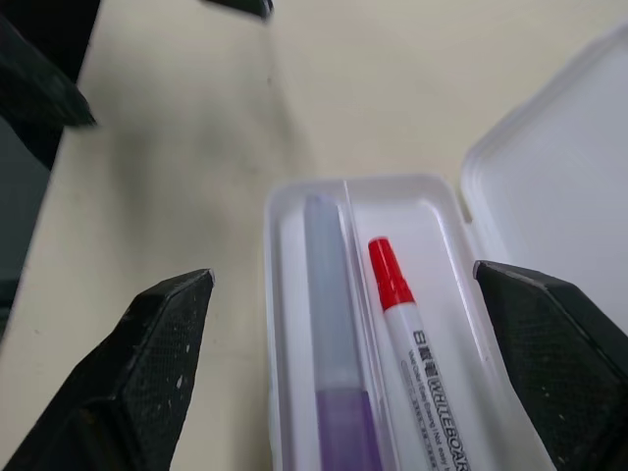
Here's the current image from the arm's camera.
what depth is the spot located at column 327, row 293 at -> ~0.18 m.
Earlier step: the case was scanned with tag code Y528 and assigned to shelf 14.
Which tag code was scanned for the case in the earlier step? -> The tag code scanned was Y528.
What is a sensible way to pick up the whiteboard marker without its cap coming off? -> Grip it gently around the middle of its barrel rather than pulling on the cap.
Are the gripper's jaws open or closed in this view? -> They are open.
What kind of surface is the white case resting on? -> It is resting on a plain, smooth, cream-coloured surface.
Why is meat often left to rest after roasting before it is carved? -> Resting helps the meat hold on to its juices when it is cut.
